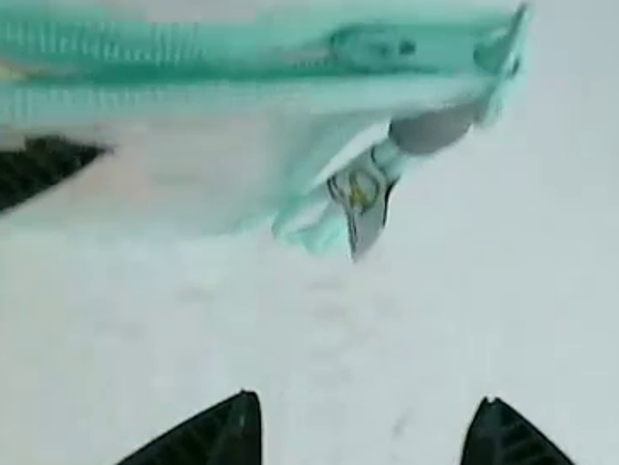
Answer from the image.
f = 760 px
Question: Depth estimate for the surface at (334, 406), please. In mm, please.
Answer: Maybe 331 millimetres.

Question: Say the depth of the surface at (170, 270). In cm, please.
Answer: Depth: 31.3 centimetres.

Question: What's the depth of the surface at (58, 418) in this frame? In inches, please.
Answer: Maybe 11.4 inches.

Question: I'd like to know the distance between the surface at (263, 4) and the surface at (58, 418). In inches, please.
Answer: Roughly 7.6 inches in a straight line.

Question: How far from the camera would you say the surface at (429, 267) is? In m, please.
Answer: It's roughly 0.354 metres from the lens.

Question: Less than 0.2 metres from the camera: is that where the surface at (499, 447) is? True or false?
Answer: True.

